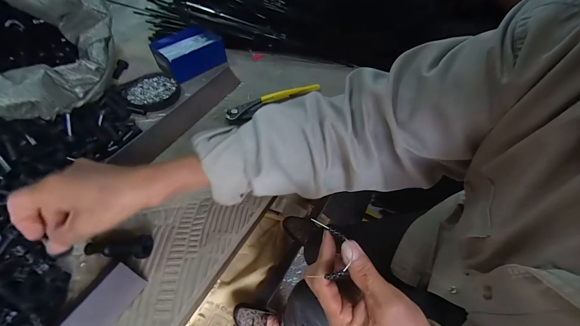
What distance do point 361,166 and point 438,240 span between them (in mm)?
300

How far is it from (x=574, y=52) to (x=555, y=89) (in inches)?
0.92

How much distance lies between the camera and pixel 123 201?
0.235 meters

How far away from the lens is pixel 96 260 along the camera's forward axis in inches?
11.17

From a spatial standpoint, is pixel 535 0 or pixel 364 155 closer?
pixel 535 0

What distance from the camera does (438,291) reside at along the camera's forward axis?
395 mm

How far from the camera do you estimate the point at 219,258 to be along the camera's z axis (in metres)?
0.284

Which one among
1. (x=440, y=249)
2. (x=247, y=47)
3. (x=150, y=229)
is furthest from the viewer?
(x=247, y=47)

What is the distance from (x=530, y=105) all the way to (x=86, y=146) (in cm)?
48.7

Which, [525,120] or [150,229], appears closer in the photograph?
[525,120]

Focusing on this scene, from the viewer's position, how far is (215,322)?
0.839 m

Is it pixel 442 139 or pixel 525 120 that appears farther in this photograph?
pixel 442 139

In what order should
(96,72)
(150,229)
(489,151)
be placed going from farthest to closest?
1. (96,72)
2. (150,229)
3. (489,151)

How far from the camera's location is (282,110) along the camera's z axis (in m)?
0.268

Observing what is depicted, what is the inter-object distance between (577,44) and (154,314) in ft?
1.268

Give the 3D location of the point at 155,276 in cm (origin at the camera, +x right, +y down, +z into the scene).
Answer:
(-14.0, 11.8, 27.4)

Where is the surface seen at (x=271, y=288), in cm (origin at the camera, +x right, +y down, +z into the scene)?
(-6.3, 43.4, 91.3)

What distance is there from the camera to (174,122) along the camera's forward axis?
403 mm

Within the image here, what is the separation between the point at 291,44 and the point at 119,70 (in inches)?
13.17

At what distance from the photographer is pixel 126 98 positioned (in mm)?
438

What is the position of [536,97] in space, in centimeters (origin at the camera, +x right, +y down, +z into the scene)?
(17.0, -4.6, 18.2)

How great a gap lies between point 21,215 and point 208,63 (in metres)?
0.361

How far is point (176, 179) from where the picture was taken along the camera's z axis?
0.252 m
